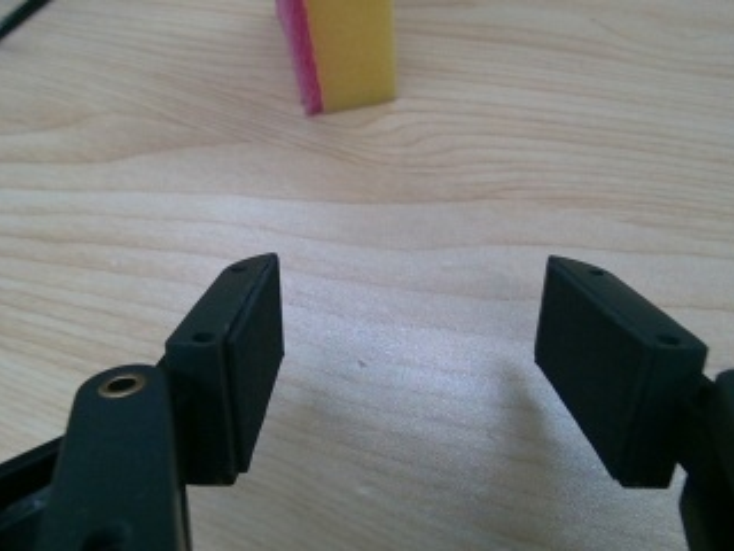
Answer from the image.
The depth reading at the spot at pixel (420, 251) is 13.7 cm.
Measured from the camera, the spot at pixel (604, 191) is 14.4 cm away.
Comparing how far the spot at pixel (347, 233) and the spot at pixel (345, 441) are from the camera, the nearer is the spot at pixel (345, 441).
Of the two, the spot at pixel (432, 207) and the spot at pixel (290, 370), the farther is the spot at pixel (432, 207).
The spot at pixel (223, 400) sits 6.9 cm from the camera.
